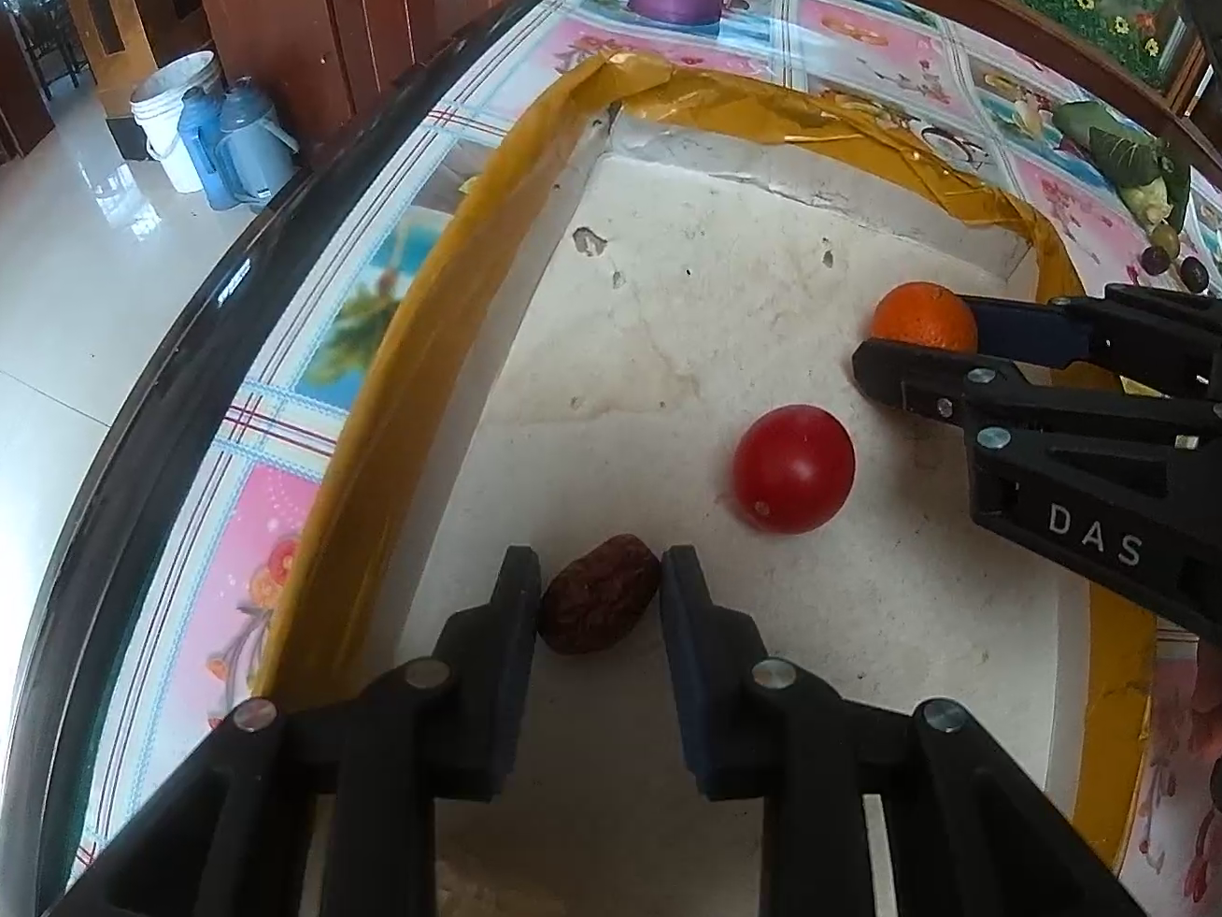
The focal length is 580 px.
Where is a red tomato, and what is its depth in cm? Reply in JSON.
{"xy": [794, 457], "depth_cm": 12.2}
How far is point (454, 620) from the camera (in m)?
0.095
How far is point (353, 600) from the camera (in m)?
0.097
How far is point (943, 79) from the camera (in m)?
0.310
